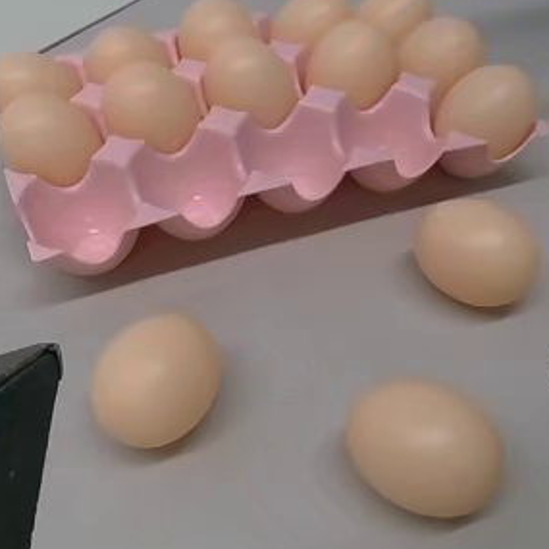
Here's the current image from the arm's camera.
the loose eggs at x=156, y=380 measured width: 0.046 meters
